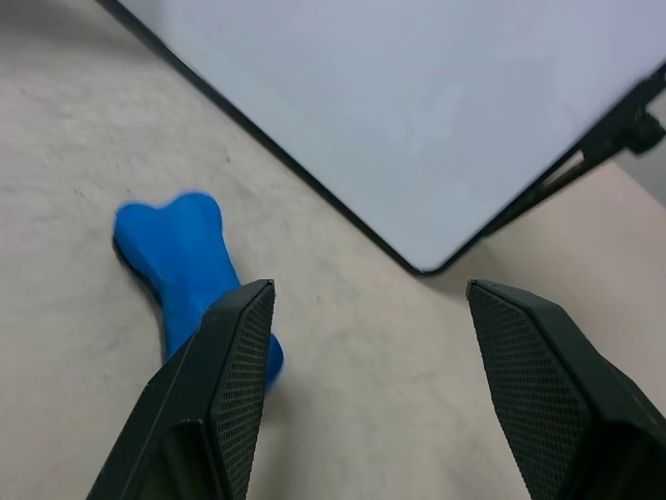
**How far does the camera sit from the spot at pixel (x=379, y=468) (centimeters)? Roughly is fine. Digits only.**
14

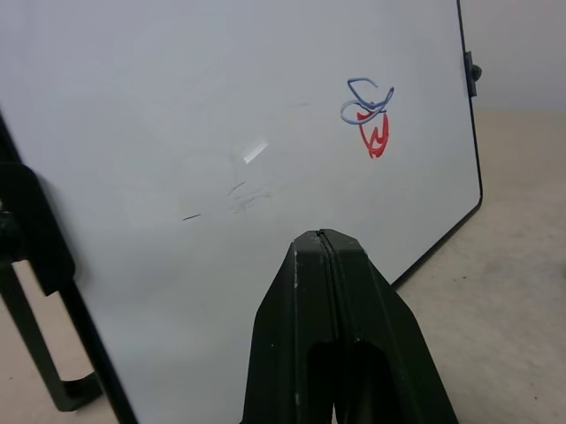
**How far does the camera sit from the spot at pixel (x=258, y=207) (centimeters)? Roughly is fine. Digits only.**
15

